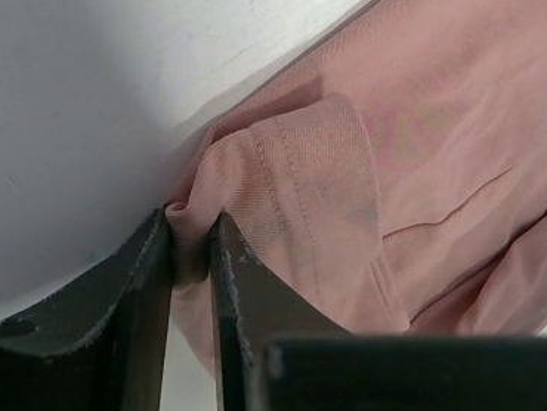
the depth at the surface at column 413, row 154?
approx. 0.196 meters

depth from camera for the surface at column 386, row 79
approx. 0.175 meters

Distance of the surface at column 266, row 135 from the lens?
approx. 0.149 meters

